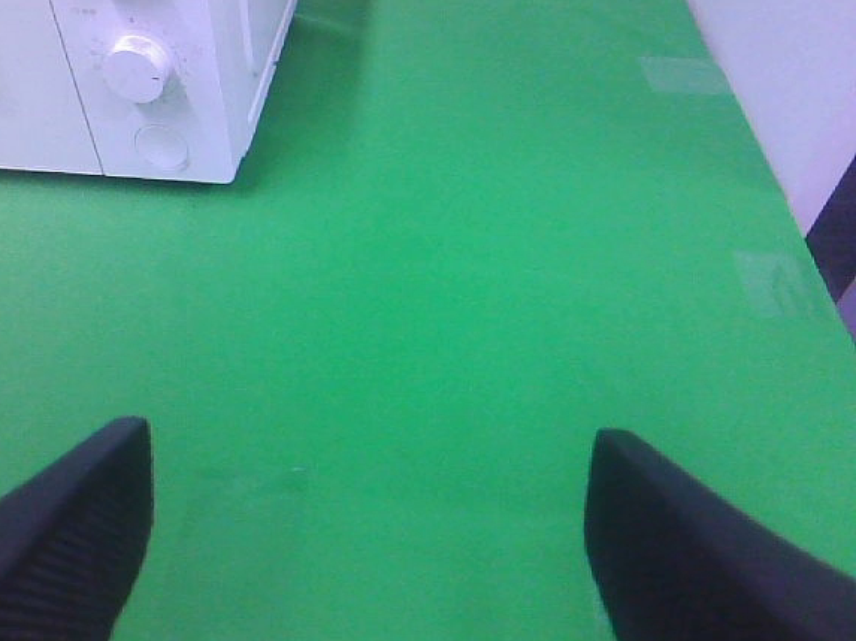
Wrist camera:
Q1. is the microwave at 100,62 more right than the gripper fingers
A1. No.

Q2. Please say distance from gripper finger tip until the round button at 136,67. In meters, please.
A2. Roughly 0.382 meters.

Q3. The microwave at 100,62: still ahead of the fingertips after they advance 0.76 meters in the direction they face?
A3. No.

